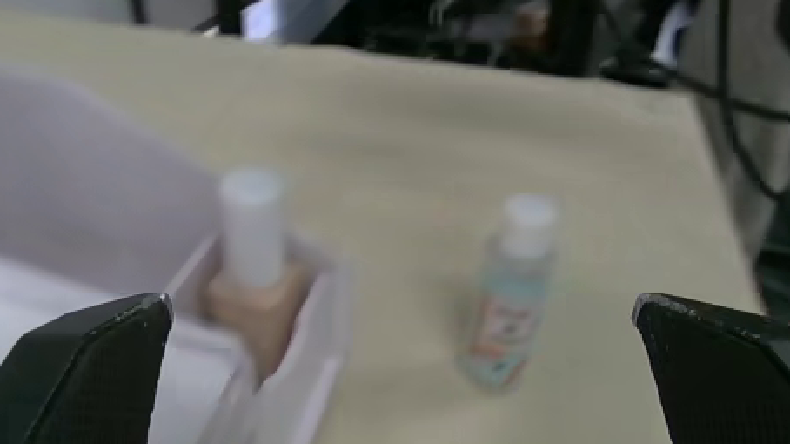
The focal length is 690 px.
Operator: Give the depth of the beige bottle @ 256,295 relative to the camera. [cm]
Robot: Approximately 28.3 centimetres.
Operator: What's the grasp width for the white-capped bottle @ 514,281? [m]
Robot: Around 0.030 metres across.
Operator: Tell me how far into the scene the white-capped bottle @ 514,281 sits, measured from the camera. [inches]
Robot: Close to 12.0 inches.
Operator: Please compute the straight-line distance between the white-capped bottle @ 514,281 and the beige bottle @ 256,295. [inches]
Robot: Roughly 4.5 inches.
